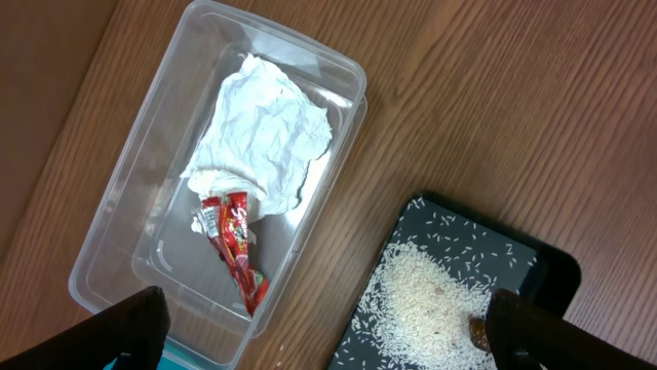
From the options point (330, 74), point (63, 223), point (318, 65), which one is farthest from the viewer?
point (63, 223)

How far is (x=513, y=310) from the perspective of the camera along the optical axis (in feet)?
0.269

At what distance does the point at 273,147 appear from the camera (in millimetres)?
376

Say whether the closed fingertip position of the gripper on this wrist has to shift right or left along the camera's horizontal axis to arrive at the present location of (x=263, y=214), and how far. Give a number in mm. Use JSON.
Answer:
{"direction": "left", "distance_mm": 71}

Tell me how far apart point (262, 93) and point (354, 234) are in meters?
0.197

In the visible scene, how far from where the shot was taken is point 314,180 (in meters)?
0.394

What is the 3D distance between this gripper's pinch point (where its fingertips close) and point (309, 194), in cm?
30.1

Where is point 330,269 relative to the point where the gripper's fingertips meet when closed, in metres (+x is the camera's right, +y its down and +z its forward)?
(0.006, 0.068, 0.302)

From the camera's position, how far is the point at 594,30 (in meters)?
0.360

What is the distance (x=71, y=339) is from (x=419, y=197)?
35.2 centimetres

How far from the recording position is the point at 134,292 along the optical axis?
415 mm

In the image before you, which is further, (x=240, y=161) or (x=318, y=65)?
(x=240, y=161)

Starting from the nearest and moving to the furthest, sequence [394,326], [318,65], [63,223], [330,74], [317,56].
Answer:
[317,56] < [318,65] < [330,74] < [394,326] < [63,223]

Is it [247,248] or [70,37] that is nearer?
[247,248]

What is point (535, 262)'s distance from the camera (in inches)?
14.18

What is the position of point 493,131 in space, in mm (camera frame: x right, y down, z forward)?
(189, -59, 373)

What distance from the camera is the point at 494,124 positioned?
0.373 m

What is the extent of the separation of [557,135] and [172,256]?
0.477m

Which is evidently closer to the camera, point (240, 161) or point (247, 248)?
point (247, 248)

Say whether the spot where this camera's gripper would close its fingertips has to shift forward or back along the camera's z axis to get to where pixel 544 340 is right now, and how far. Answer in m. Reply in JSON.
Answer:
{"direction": "back", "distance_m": 0.024}

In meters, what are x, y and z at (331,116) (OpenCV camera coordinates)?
(0.006, -0.078, 0.392)

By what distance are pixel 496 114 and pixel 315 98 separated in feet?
0.676

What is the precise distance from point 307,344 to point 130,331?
35.9cm

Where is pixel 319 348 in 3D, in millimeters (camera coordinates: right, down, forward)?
(-7, 198, 397)

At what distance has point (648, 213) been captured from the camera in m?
0.350

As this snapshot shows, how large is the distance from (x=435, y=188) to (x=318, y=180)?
0.135 m

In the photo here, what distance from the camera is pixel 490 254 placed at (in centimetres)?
36.9
